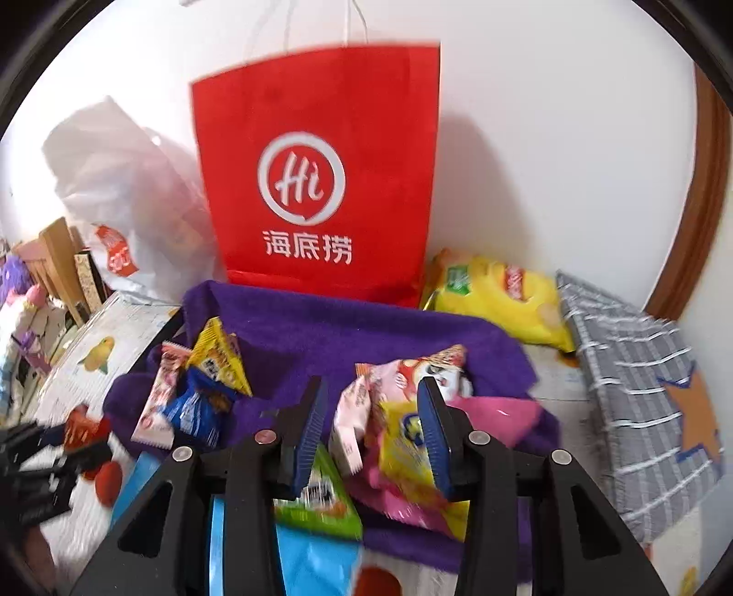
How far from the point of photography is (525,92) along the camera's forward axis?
0.714 ft

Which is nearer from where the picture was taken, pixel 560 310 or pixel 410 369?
pixel 410 369

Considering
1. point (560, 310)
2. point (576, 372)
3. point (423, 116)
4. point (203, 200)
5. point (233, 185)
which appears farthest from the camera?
point (203, 200)

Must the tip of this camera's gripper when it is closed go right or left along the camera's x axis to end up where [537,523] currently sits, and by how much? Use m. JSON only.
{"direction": "right", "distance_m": 0.044}

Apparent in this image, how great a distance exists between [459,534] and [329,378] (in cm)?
17.0

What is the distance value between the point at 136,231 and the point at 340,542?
347mm

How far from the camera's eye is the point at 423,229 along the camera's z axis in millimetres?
222

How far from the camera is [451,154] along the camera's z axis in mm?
288

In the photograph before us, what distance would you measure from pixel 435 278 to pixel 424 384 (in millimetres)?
208

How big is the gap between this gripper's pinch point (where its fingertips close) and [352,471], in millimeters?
60

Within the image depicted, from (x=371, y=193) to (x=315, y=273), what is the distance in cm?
9.9

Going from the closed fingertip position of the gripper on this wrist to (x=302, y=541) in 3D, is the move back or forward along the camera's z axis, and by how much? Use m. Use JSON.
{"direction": "back", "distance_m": 0.028}

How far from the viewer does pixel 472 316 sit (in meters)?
0.265

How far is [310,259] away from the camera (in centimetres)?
26.4

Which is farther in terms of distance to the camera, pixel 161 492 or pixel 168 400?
pixel 168 400

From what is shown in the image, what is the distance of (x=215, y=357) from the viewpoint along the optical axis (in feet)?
0.677

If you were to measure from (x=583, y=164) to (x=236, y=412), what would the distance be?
47.9cm

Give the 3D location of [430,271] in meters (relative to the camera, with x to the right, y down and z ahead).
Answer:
(0.068, -0.047, 0.322)

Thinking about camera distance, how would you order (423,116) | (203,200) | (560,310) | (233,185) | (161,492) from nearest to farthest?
(161,492) < (423,116) < (233,185) < (560,310) < (203,200)

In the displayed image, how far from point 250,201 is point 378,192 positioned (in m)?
0.124

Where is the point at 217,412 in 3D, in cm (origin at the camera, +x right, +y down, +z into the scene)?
(-12.9, 8.3, 19.9)

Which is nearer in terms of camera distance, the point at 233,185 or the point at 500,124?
the point at 233,185

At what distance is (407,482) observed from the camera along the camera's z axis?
13.0 cm

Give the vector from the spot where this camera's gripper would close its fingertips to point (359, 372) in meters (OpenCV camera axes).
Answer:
(-0.012, 0.015, 0.108)

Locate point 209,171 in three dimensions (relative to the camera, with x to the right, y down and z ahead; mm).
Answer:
(-161, -139, 219)

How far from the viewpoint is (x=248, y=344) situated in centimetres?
27.5

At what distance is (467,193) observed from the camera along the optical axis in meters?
0.314
